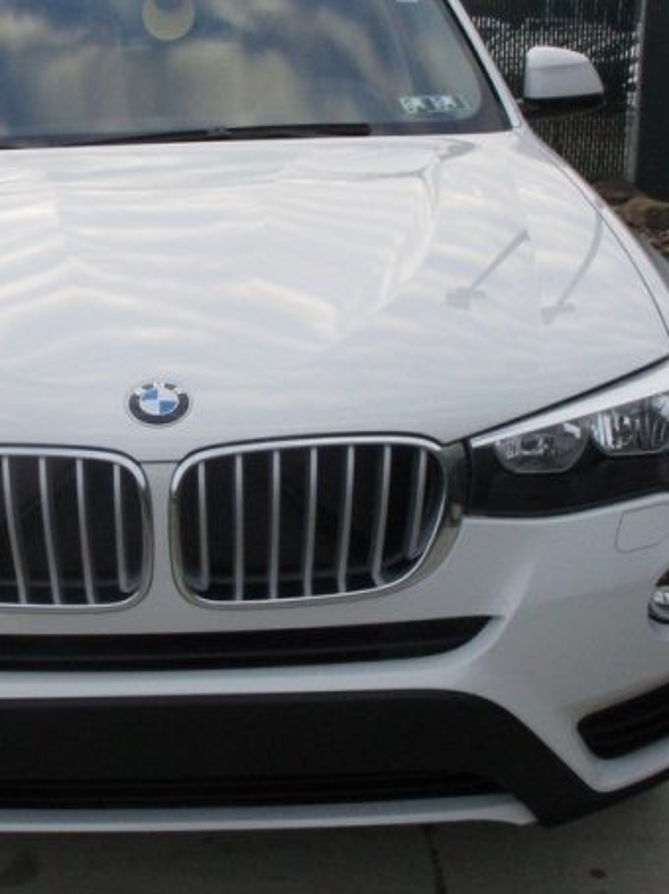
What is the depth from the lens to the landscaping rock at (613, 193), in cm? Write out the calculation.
Opposite edges: (595, 190), (635, 190)
Actual size across the line of sight ≈ 29.4 cm
Size in pixels = 635 − 595 = 40 px
Focal length ≈ 1460 px
Depth = focal length × actual size ÷ size in pixels = 1460 × 29.4 ÷ 40 = 1073.1 cm
